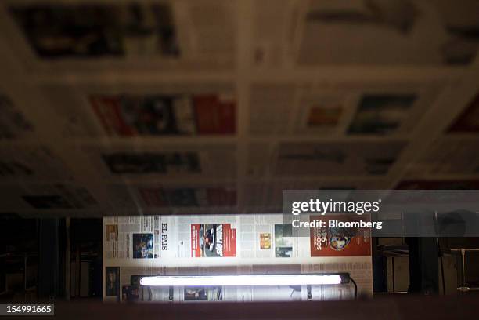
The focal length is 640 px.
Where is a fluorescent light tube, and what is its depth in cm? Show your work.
Location: (245, 280)
Opposite edges: (140, 280), (348, 278)
Size in pixels = sqrt((348 - 140)^2 + (280 - 278)^2) = 208 px
Physical size ≈ 120.0 cm
Depth = focal length * physical size / size in pixels = 640 * 120.0 / 208 = 369.2 cm
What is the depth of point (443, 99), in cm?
316.6
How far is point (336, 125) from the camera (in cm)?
326.4
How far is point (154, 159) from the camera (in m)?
3.404
